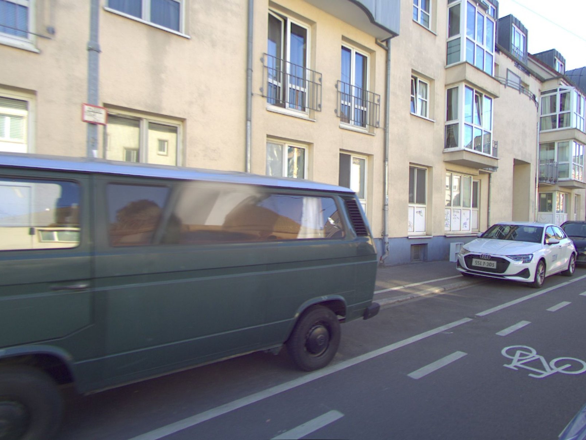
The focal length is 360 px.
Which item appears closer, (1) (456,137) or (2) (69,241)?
(2) (69,241)

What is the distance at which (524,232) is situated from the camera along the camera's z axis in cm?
1033

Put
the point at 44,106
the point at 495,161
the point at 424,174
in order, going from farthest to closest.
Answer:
the point at 495,161 → the point at 424,174 → the point at 44,106

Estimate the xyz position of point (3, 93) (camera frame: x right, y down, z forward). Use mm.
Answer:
(-3989, -1679, 5207)

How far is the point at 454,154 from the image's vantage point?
11595 millimetres

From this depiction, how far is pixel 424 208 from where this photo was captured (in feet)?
38.1

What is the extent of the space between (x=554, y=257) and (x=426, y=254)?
3720 millimetres

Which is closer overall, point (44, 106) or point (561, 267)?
point (44, 106)

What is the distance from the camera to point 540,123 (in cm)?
1843

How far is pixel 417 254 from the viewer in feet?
37.6

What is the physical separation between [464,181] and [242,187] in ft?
39.1

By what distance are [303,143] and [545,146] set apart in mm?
19173

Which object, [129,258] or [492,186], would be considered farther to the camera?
[492,186]

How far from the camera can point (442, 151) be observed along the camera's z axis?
11783mm

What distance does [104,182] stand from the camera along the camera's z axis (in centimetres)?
254

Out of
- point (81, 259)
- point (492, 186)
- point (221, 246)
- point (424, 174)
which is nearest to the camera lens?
point (81, 259)

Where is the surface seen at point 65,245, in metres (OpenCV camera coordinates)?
(-1.45, 0.16, 2.40)

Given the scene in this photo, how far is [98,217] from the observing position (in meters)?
2.48

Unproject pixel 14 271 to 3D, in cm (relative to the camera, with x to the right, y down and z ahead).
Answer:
(-161, 29, 218)

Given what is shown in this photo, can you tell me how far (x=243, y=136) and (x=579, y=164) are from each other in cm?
2107

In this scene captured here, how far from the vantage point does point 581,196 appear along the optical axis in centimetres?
2223

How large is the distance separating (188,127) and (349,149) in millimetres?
4330

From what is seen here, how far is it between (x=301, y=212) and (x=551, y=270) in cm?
762
